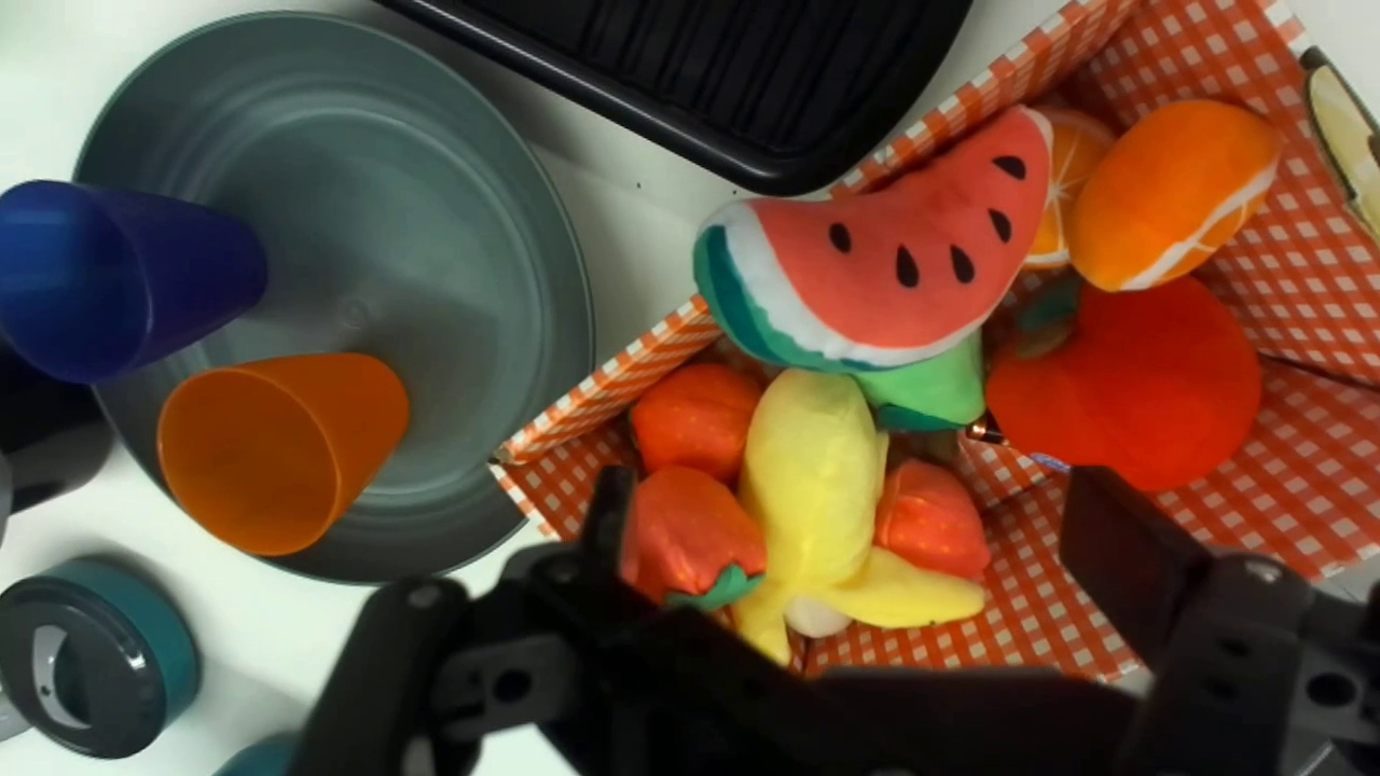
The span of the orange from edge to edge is 4.2 cm.
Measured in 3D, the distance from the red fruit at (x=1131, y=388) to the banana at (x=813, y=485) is 10.3 cm.
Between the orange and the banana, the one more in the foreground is the orange.
